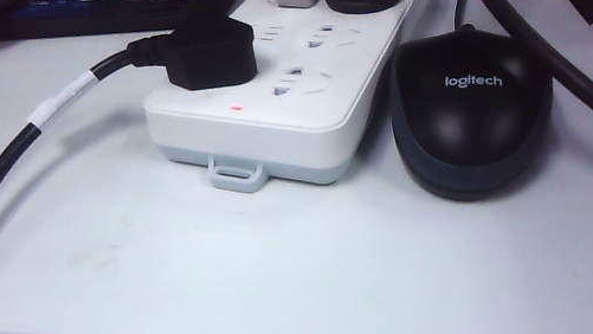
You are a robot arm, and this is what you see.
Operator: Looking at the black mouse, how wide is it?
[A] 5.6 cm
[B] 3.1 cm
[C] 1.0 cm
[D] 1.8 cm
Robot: A
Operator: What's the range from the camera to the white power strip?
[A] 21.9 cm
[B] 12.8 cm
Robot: A
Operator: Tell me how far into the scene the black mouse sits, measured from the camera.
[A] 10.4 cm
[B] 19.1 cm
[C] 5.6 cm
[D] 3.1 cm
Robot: B
